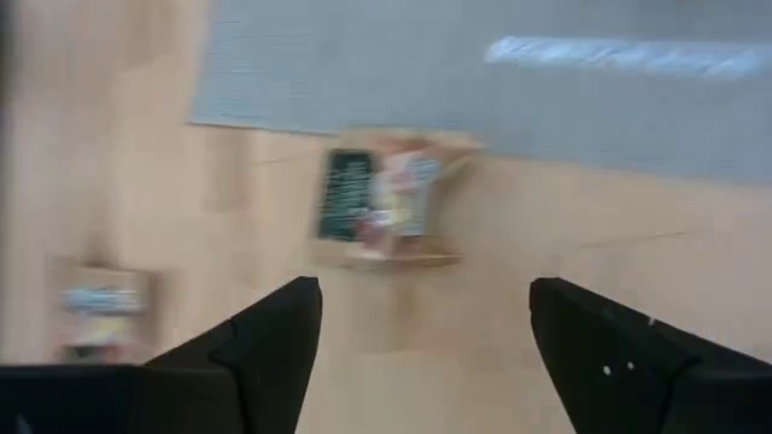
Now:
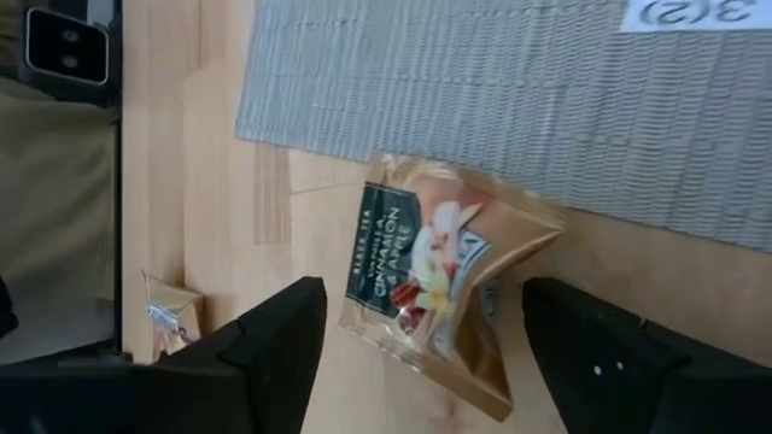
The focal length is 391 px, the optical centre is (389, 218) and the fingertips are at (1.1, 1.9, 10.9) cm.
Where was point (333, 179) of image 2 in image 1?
[298, 150]
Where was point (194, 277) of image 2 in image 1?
[126, 257]
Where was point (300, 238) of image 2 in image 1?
[265, 200]
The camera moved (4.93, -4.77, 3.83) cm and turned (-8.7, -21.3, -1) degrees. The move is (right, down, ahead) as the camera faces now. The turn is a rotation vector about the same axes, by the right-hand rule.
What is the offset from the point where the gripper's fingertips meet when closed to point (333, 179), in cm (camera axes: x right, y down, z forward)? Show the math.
Match in image 1: (298, 150)
Lens distortion: small
With the camera's turn undone = (298, 150) rotated by (8.7, 21.3, 1) degrees = (447, 87)
Parallax in x = 447 − 333 = 114 px
Pixels from centre = 447 − 389 = 58 px
Depth = (focal length × move right − pixels from centre × move ahead) ÷ parallax = (391 × 4.93 − 58 × 3.83) ÷ 114 = (1927.63 − 222.14) ÷ 114 = 1705.49 ÷ 114 = 15.0 cm
Right of the camera = (x − centre x) × depth ÷ focal length = (333 − 389) × 15.0 ÷ 391 = -2.1 cm
Down from the camera = (y − centre y) × depth ÷ focal length = (179 − 218) × 15.0 ÷ 391 = -1.5 cm
From the fingertips = (right, down, depth) − fingertips = (-2.1, -1.5, 15.0) − (1.1, 1.9, 10.9) = (-3.2, -3.4, 4.1) cm
Would closing now pinch that exact spot? no
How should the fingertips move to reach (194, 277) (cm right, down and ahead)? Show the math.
Match in image 1: (126, 257)
Lens distortion: small
With the camera's turn undone = (126, 257) rotated by (8.7, 21.3, 1) degrees = (302, 193)
Parallax in x = 302 − 194 = 108 px
Pixels from centre = 302 − 389 = -87 px
Depth = (focal length × move right − pixels from centre × move ahead) ÷ parallax = (391 × 4.93 − (-87) × 3.83) ÷ 108 = (1927.63 − (-333.21)) ÷ 108 = 2260.84 ÷ 108 = 20.9 cm
Right of the camera = (x − centre x) × depth ÷ focal length = (194 − 389) × 20.9 ÷ 391 = -10.4 cm
Down from the camera = (y − centre y) × depth ÷ focal length = (277 − 218) × 20.9 ÷ 391 = 3.2 cm
From the fingertips = (right, down, depth) − fingertips = (-10.4, 3.2, 20.9) − (1.1, 1.9, 10.9) = (-11.5, 1.3, 10.0) cm
Would closing now pinch that exact spot? no
